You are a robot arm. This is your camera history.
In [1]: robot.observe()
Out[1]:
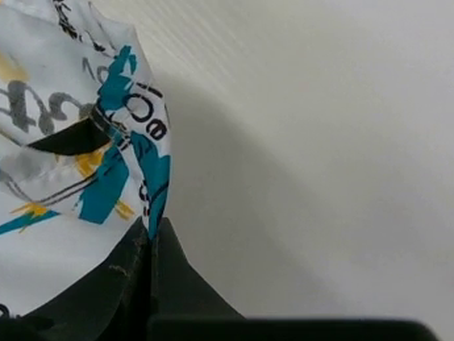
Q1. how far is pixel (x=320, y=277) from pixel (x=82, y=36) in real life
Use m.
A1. About 0.155 m.

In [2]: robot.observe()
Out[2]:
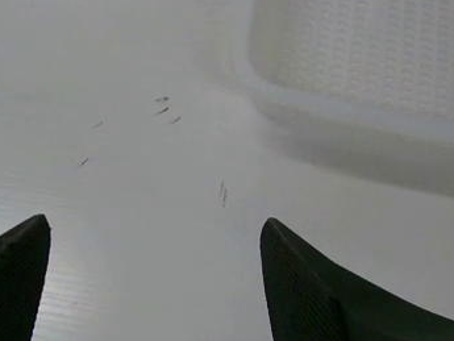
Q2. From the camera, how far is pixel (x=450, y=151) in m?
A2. The depth is 0.470 m.

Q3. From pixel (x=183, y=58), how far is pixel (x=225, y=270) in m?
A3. About 0.193 m, straight-line.

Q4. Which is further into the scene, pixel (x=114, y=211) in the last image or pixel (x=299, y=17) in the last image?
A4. Pixel (x=299, y=17) in the last image, I'd say.

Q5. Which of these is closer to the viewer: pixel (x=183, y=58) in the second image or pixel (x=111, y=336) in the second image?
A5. Should be pixel (x=111, y=336) in the second image.

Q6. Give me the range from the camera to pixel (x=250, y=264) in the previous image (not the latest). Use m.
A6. Maybe 0.246 m.

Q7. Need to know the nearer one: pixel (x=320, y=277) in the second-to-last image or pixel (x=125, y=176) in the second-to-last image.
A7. Pixel (x=125, y=176) in the second-to-last image is nearer.

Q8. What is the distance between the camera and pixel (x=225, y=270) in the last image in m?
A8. I'd say 0.410 m.

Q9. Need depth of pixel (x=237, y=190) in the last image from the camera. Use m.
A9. About 0.432 m from the camera.

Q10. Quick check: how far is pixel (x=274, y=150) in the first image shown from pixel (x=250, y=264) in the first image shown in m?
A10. Just about 0.054 m.

